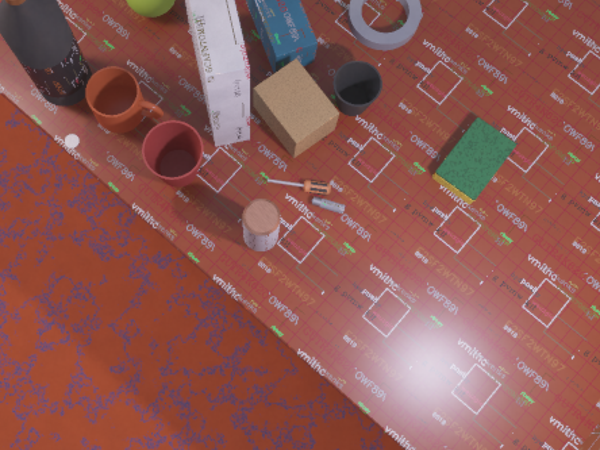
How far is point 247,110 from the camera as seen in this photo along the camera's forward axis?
1.21 metres

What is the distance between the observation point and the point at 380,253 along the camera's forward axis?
1319 mm

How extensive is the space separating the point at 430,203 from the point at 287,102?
272mm

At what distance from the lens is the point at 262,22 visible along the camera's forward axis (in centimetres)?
130.3

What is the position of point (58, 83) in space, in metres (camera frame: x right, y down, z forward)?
(-0.357, -0.211, 1.246)

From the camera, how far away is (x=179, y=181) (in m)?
1.26

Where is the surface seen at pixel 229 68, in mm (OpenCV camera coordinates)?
(-87, -194, 1055)

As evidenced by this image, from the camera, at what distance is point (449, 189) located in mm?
1340

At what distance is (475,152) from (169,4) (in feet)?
1.72

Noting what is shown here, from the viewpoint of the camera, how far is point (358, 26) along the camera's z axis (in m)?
1.37

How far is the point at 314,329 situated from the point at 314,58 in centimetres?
42.3

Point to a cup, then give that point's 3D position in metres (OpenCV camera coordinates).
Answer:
[356,87], at (0.088, -0.218, 1.367)

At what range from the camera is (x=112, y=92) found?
1.34 m

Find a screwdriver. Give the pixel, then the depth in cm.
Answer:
[308, 185], 131.5 cm

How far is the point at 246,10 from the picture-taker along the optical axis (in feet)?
4.56

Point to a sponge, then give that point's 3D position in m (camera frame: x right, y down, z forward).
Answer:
(473, 161), at (0.261, -0.096, 1.321)

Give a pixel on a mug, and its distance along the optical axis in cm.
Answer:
(116,97), 134.3 cm
